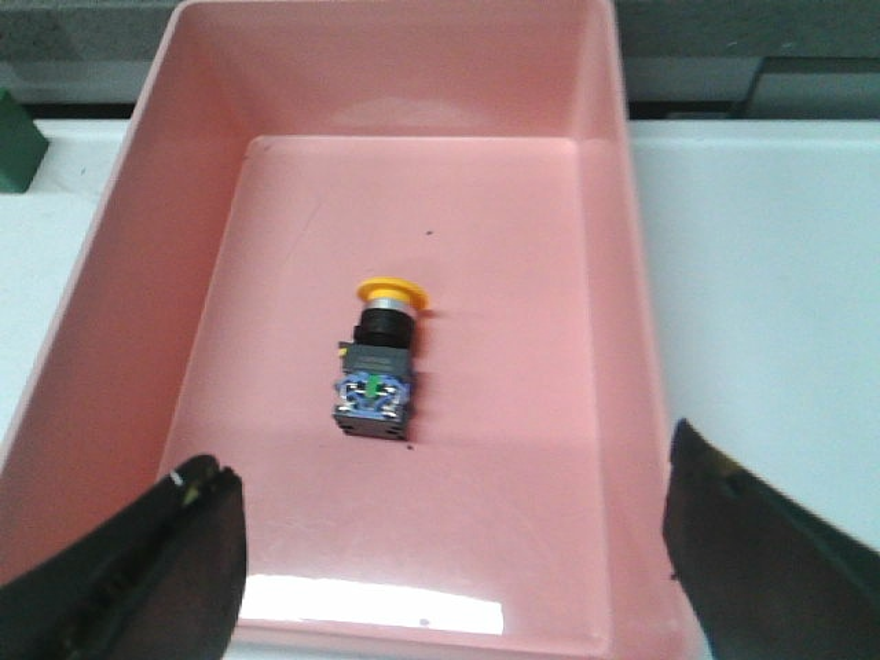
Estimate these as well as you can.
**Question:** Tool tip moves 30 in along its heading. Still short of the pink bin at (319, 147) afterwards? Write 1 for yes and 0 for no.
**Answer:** 0

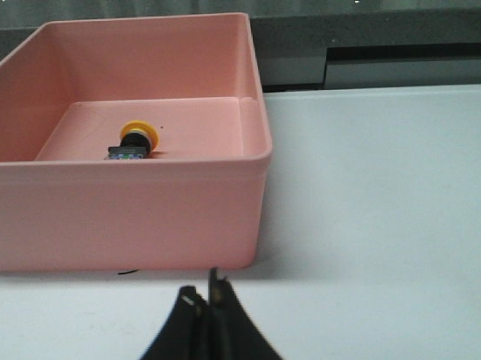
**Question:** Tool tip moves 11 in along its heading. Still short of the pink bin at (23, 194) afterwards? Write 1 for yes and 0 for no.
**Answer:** 0

